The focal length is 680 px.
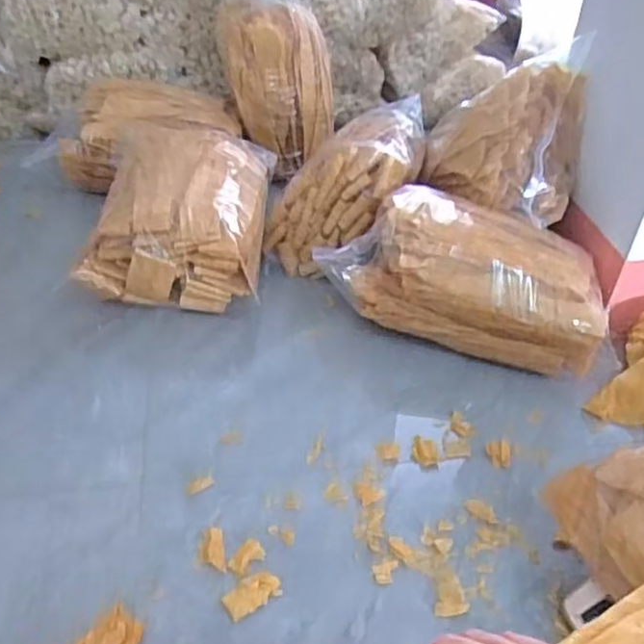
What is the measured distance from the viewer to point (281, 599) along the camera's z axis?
0.86 meters

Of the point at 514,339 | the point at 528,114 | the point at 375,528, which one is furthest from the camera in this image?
the point at 528,114

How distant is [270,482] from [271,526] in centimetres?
7.7

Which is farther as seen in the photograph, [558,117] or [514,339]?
[558,117]

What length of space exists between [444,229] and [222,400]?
46.8 centimetres

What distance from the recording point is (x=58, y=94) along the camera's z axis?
1.70 m

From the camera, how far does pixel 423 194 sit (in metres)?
1.19

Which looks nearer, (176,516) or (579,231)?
(176,516)

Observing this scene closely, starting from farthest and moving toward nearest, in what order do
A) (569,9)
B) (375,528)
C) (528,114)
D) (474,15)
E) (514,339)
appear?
(474,15) → (569,9) → (528,114) → (514,339) → (375,528)

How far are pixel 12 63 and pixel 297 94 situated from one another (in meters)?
0.72

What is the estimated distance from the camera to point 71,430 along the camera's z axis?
3.475 ft

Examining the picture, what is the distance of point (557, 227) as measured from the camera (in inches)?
50.79

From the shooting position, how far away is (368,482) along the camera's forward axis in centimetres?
100.0

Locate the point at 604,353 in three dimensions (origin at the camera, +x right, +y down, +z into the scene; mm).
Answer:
(452, 51, 1095)

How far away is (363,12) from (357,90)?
20.9 cm

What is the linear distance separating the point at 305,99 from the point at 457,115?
0.35m

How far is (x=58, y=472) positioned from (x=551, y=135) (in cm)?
102.3

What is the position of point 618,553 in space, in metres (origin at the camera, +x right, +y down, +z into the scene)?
(0.323, 0.252, 0.740)

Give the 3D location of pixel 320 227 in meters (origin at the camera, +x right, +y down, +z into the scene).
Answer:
(-0.004, -0.181, 1.310)

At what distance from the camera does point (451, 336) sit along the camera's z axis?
3.888 feet

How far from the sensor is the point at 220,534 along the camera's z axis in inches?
36.00

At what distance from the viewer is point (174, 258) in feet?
3.95

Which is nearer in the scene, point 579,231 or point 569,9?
point 579,231
